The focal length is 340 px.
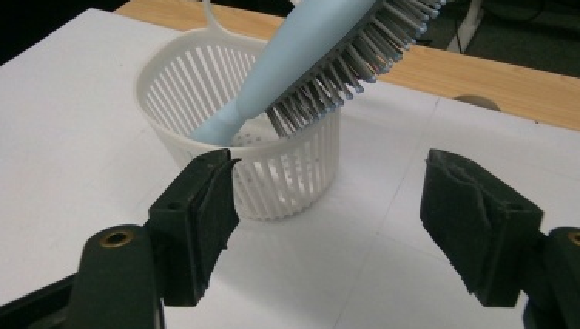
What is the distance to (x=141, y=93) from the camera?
0.733ft

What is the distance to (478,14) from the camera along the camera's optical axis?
1.45m

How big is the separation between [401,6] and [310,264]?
167 millimetres

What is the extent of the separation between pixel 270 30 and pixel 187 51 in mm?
214

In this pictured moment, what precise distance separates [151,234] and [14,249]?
276mm

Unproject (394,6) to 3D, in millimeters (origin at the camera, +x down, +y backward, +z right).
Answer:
(-55, -115, 36)

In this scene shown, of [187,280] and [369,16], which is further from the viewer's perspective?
[369,16]

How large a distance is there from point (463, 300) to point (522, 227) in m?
0.16

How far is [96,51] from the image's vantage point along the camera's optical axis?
0.44 m

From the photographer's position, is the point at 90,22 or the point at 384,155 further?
the point at 90,22

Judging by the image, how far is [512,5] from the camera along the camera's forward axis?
1537 millimetres

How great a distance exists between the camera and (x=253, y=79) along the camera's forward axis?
15.6 cm

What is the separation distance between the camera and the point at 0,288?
0.25 m

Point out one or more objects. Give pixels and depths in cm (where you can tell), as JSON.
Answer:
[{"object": "small white slatted basket", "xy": [230, 96]}, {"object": "light blue hairbrush", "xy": [338, 50], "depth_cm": 12.6}]

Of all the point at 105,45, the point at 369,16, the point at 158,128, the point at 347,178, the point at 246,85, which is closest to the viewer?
the point at 369,16

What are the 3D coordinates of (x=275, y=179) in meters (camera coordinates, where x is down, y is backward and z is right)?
(0.010, -0.214, -0.009)

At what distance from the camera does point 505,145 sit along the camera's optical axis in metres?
0.26

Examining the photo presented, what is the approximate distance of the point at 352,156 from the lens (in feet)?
0.91
